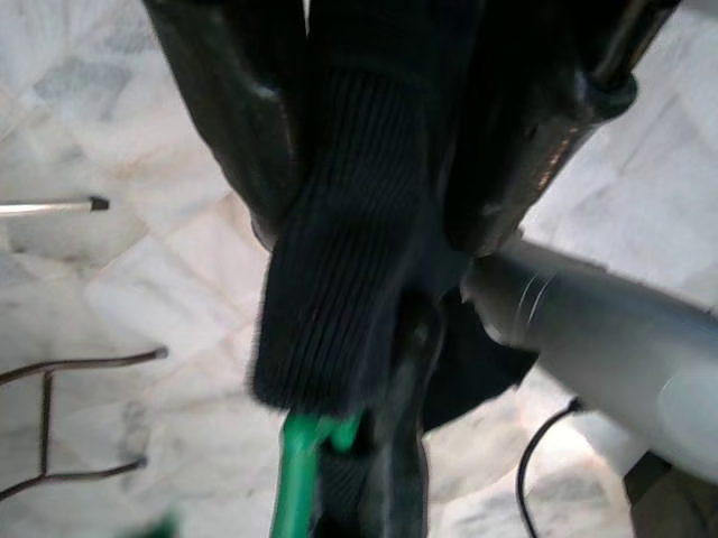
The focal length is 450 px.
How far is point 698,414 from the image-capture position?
0.208 meters

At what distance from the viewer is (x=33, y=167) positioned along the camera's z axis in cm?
84.3

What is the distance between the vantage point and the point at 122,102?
0.788 m

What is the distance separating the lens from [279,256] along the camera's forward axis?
62 mm

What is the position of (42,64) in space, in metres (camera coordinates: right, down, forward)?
(-0.558, -0.372, 0.765)

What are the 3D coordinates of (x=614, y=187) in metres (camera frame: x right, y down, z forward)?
(0.464, -0.163, 0.807)

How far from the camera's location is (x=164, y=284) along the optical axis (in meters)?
0.932

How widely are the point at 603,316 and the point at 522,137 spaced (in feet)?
0.748

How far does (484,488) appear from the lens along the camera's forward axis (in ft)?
3.636

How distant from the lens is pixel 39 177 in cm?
85.1

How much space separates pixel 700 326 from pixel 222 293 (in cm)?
85.2

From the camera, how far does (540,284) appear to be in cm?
29.9

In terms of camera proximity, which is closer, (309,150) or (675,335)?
(309,150)

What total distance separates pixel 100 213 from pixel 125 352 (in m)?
0.331

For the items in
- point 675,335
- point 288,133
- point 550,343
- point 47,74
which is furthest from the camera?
point 47,74

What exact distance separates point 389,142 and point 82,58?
92.3 centimetres

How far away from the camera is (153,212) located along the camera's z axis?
0.870 meters

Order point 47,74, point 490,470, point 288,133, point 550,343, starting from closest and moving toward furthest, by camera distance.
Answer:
1. point 288,133
2. point 550,343
3. point 47,74
4. point 490,470

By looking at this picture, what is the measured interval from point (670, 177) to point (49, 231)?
3.947 feet

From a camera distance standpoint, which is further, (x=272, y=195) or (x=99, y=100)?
(x=99, y=100)

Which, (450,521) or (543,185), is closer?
(543,185)

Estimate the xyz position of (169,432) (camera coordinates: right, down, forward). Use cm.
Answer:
(-48.6, 39.5, 111.7)

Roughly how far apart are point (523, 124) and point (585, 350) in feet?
0.765
